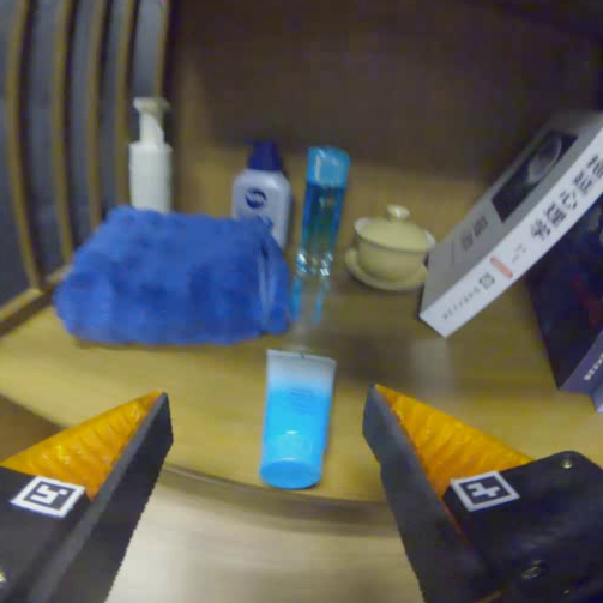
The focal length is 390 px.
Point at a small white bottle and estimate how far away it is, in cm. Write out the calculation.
Position in the image: (259, 190)
Endpoints: (231, 194), (290, 194)
Span in pixels = 290 - 231 = 59 px
Real span ≈ 6.1 cm
Distance = focal length · real span / span in pixels = 390 · 6.1 / 59 = 40.3 cm
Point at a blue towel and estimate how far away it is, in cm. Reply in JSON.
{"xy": [180, 277], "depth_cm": 25.6}
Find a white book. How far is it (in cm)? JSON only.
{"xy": [542, 196], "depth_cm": 23.8}
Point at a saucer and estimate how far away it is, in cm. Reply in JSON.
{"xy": [414, 279], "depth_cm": 35.7}
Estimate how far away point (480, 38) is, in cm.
32.2
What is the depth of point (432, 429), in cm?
10.9
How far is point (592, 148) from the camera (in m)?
0.200
